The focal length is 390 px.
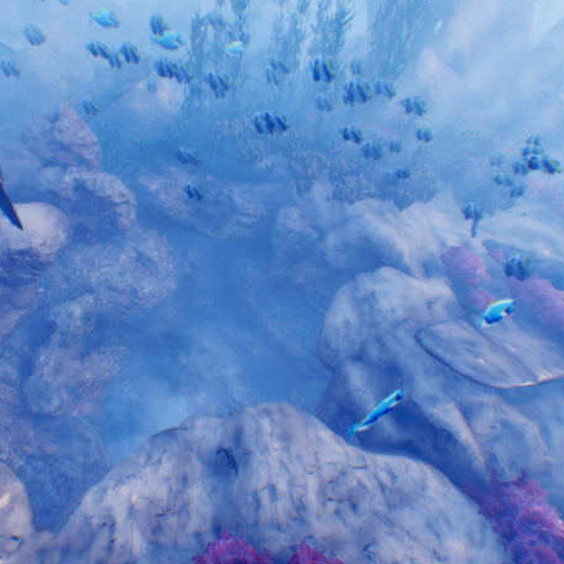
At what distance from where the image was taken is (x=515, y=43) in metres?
22.7

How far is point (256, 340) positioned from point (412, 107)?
8.65 m

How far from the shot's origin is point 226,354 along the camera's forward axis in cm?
1454

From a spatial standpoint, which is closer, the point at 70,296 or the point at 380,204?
the point at 70,296

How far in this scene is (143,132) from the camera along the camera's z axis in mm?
13793

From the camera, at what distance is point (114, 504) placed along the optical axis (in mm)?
5983

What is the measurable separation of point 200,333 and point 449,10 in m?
18.6

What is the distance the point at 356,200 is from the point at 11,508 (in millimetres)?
11120

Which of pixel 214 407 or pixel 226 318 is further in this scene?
pixel 226 318

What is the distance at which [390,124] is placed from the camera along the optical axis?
16.3 metres

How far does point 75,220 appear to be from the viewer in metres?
9.70

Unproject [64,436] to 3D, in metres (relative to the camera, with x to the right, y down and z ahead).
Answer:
(-5.48, 3.88, 9.43)

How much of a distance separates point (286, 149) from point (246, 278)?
15.2ft

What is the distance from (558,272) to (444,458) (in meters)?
6.71

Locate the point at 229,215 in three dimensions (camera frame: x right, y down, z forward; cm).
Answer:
(-173, -211, 1239)

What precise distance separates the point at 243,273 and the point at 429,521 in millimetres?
8744

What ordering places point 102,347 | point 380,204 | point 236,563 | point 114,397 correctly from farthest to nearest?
point 114,397 → point 380,204 → point 102,347 → point 236,563

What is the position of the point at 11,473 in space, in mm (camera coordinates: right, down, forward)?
(-4138, 2928, 5676)

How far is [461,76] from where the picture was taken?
21.4m

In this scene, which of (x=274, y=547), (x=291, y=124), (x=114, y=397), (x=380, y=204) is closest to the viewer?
(x=274, y=547)

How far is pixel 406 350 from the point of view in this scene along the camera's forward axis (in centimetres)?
894

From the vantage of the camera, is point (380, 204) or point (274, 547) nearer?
point (274, 547)

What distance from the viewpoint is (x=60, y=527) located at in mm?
5774
